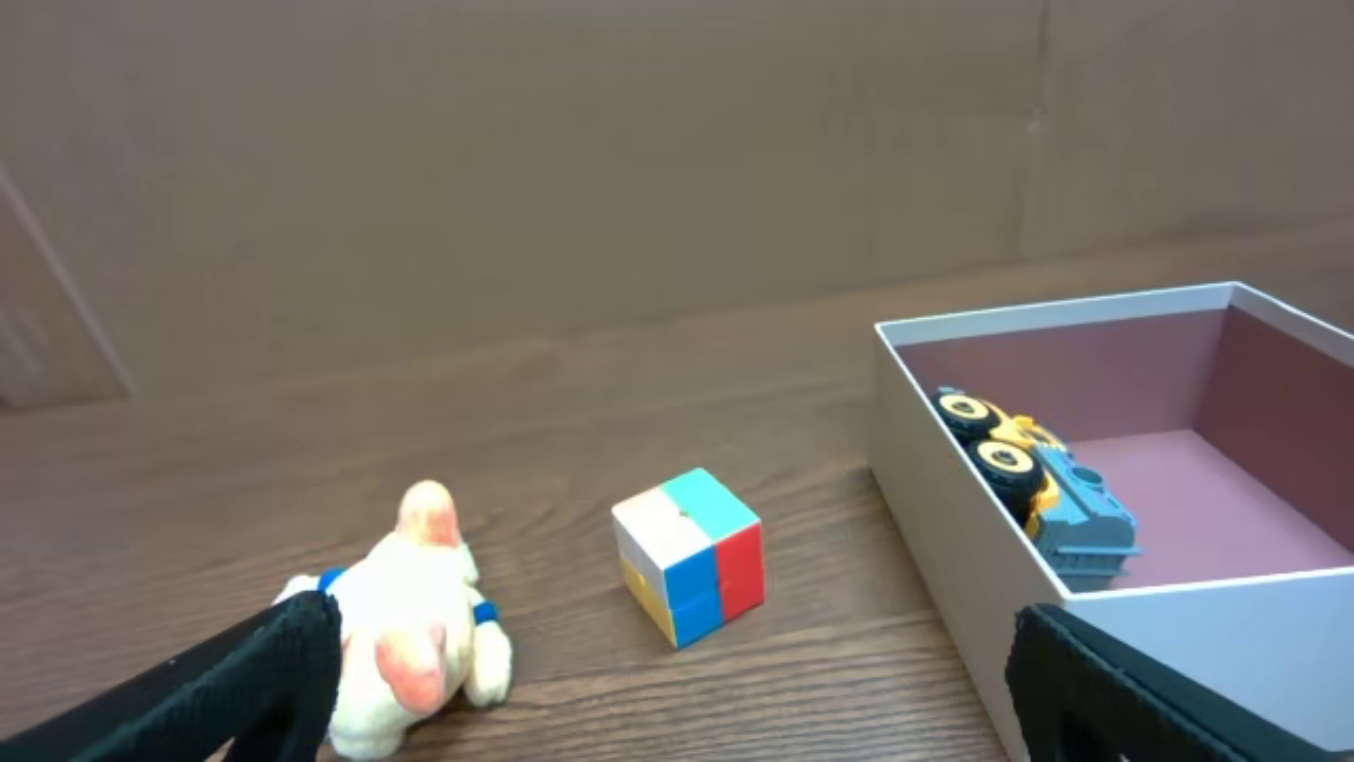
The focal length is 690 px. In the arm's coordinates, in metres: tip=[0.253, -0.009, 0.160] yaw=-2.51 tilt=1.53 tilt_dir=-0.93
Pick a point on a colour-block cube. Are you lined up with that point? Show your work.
Colour-block cube: at (688, 530)
Going straight down, the gripper lands: below the image
Error right in the image ≈ -0.007 m
Error up in the image ≈ 0.158 m
Image right, in the arm's axes = (cos(yaw), sin(yaw)) = (cos(-2.51), sin(-2.51)) = (-0.807, -0.590)
Image up, in the arm's axes = (-sin(yaw), cos(yaw)) = (0.590, -0.807)
Move = error right × image right + error up × image up = -0.007 × (-0.807, -0.590) + 0.158 × (0.590, -0.807) = (0.099, -0.123) m
Target = tip + move = (0.253, -0.009) + (0.099, -0.123) = (0.352, -0.132) m
Distance to move = √(0.099² + (-0.123)²) = 0.158 m
Lined up (within 0.02 m)? 0.158 ≥ 0.02, so no
